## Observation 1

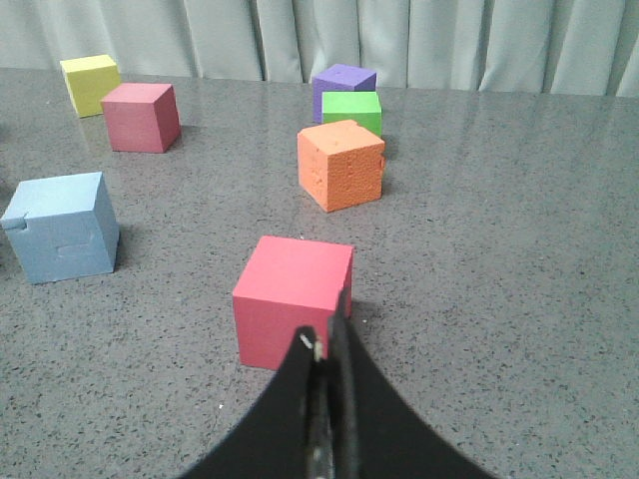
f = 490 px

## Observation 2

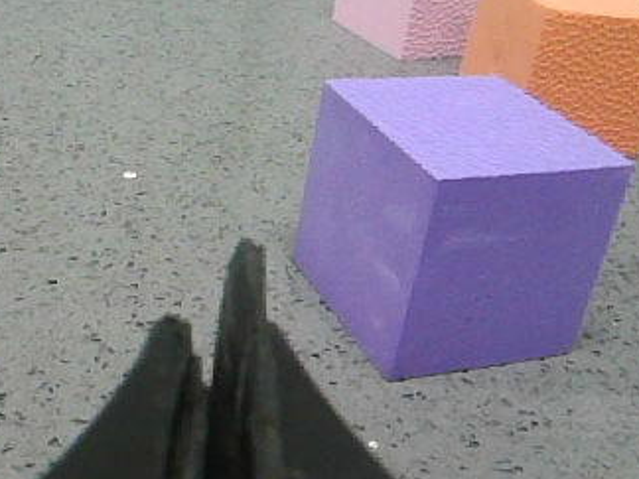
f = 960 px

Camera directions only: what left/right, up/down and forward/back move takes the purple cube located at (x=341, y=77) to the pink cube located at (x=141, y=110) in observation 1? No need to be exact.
left: 9 inches; down: 2 inches; back: 2 inches
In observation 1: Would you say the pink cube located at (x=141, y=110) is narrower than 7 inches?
yes
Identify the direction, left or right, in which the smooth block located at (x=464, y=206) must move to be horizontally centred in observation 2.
left
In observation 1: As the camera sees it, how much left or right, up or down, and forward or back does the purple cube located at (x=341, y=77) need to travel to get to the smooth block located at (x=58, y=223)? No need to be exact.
left: 8 inches; down: 7 inches; back: 10 inches
